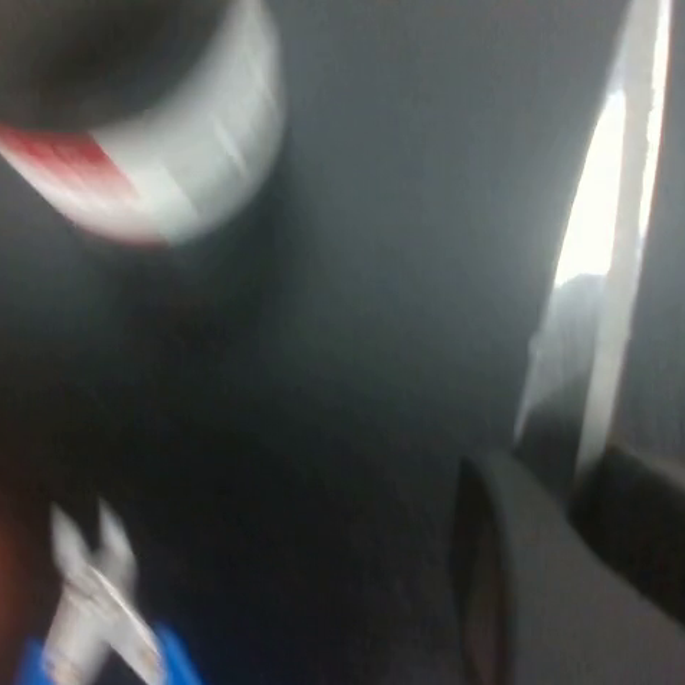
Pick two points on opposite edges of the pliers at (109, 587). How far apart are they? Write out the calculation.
Real size ≈ 5.2 cm
Edge pixels: (109, 507), (109, 655)
Apparent size = 655 − 507 = 148 px
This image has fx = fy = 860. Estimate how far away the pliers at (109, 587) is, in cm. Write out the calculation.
Distance from the camera = focal length × real size ÷ apparent size = 860 × 5.2 ÷ 148 = 30.2 cm
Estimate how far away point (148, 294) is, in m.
0.36
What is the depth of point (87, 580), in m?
0.31
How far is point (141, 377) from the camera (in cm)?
34.6
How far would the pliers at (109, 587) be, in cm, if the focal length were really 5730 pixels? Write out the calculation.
Distance from the camera = focal length × real size ÷ apparent size = 5730 × 5.2 ÷ 148 = 201.3 cm
